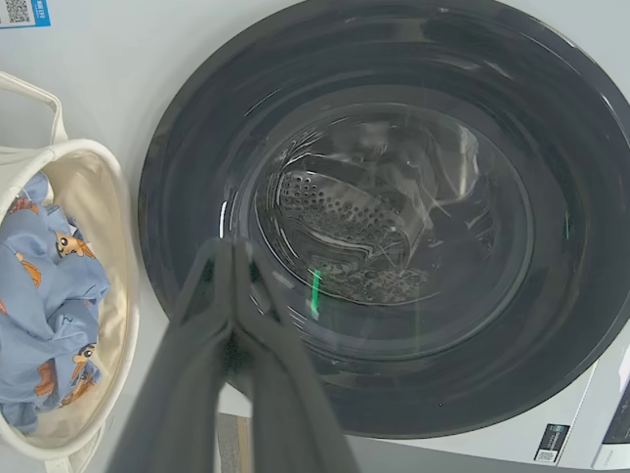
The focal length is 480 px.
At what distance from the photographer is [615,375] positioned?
566 mm

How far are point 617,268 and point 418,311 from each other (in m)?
0.193

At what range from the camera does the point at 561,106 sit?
405 mm

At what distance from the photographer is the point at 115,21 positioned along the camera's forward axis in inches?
16.63

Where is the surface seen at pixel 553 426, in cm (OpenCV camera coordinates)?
(27.5, 22.2, 61.3)

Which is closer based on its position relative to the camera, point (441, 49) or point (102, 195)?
point (441, 49)

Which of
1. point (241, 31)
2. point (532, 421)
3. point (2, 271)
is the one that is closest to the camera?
point (2, 271)

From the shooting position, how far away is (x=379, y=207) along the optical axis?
53.3 centimetres

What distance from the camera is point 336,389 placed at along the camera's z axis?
582mm

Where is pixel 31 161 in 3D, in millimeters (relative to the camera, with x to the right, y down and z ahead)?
(-218, -56, 341)

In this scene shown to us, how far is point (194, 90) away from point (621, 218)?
1.275 ft

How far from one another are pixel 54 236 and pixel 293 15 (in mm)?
306

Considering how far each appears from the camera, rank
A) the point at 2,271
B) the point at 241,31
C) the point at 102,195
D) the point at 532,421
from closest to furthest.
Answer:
the point at 2,271
the point at 241,31
the point at 102,195
the point at 532,421

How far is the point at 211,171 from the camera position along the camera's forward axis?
474 mm

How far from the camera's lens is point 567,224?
0.466 metres

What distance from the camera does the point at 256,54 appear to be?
0.401 meters

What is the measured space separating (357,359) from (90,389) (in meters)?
0.300

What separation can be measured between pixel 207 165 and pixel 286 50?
5.48 inches

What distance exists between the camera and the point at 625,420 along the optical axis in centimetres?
60.1

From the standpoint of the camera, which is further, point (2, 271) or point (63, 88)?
point (63, 88)

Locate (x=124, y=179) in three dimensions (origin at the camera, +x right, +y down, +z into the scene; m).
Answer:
(-0.203, -0.059, 0.487)

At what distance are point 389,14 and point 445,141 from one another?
0.465 feet

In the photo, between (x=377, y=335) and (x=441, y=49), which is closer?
(x=441, y=49)
